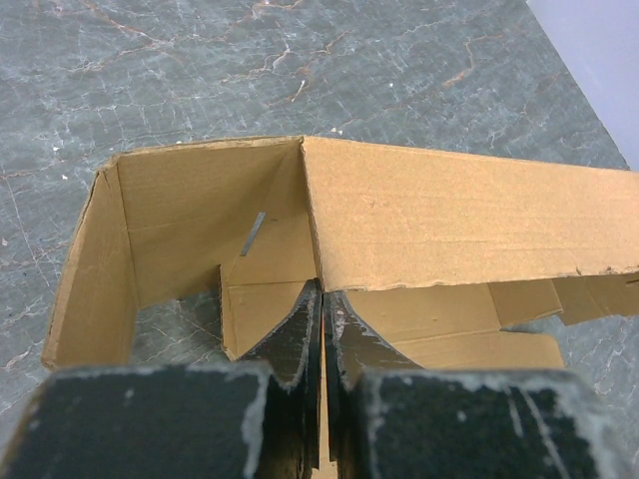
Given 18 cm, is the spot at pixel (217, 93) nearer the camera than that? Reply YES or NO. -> NO
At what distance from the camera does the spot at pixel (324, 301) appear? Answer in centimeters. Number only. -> 12.1
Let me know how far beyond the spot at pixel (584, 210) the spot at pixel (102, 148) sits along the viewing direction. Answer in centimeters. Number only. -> 10.6
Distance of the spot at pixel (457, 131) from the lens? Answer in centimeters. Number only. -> 46.0
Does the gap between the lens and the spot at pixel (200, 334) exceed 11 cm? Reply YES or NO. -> YES
